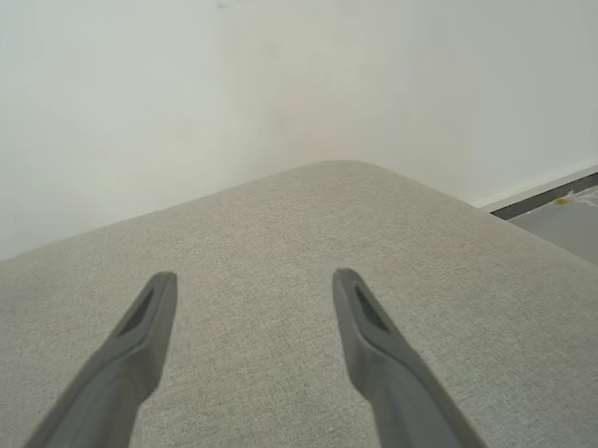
**How far is pixel <333, 353> from where the picture was taken?
(A) 224 mm
(B) 395 mm**
A

**For pixel <411, 437> and pixel <506, 119>, whose distance to the camera is larger?
(A) pixel <411, 437>
(B) pixel <506, 119>**
B

**Give me the range from the camera to pixel <5, 70>.
(A) 488 mm
(B) 306 mm**
A

**Check whether the distance from the camera to pixel <530, 334> exceeds 560 mm.
(A) No
(B) Yes**
A

**Please determine whether pixel <163, 433> is closer to the camera than pixel <479, 332>.
(A) No
(B) Yes**
B

